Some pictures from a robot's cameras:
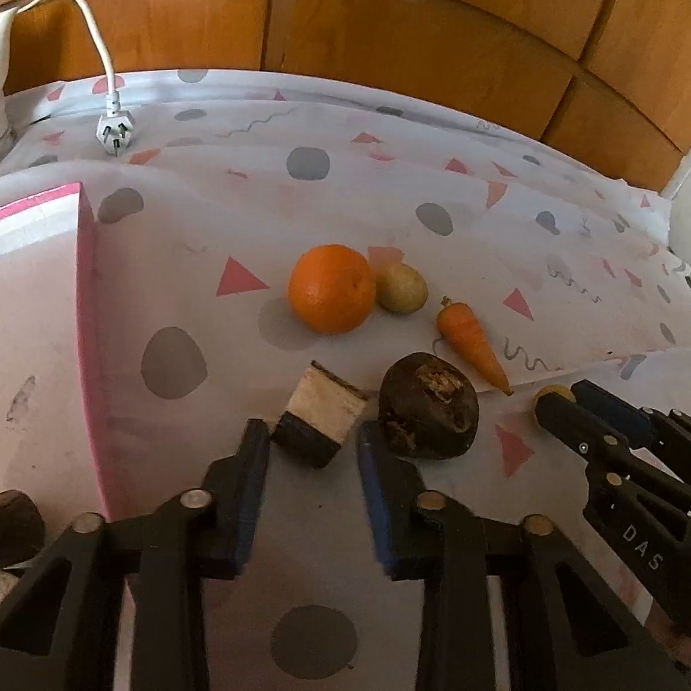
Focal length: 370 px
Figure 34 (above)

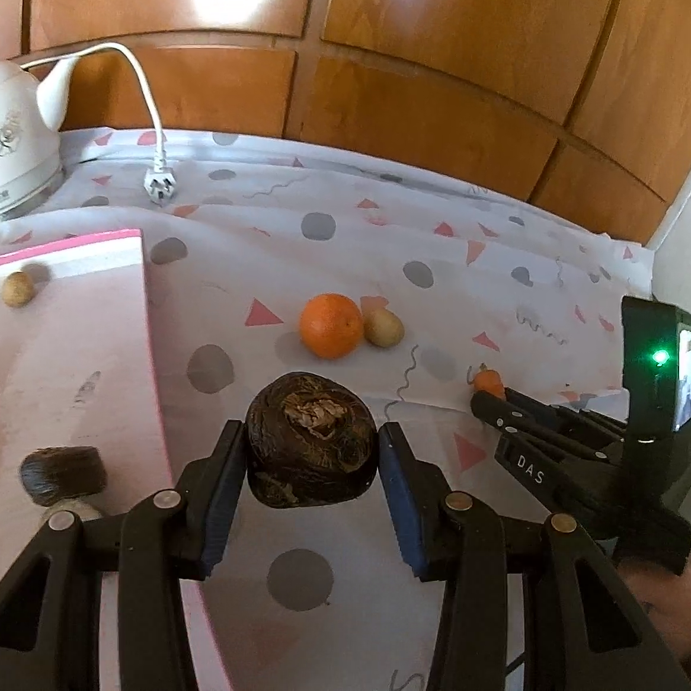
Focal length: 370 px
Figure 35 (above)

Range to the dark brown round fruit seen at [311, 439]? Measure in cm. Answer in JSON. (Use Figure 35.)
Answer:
{"value_cm": 10.1}
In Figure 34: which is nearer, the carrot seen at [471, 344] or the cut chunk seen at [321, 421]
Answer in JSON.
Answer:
{"value": "cut chunk"}
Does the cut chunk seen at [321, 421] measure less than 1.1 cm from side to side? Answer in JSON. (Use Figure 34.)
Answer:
{"value": false}
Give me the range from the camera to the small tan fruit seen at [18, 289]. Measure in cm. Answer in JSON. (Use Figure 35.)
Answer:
{"value_cm": 19.3}
